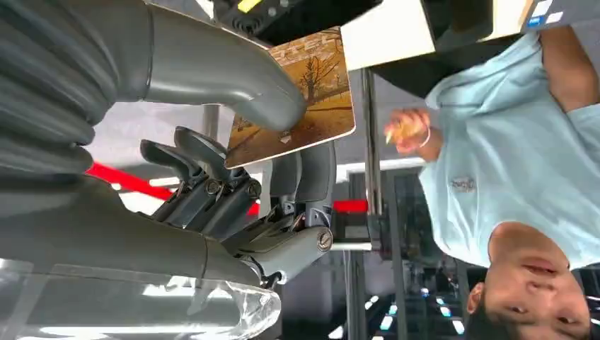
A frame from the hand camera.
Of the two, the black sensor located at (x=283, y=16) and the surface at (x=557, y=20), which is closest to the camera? The black sensor located at (x=283, y=16).
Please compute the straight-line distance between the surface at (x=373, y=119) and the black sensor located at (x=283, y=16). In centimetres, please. About 112.9cm.
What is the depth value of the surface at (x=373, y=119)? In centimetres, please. About 143.7cm.
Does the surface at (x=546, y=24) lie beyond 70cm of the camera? Nope.
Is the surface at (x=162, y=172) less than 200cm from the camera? Nope.
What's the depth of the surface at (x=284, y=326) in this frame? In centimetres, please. About 349.0cm.
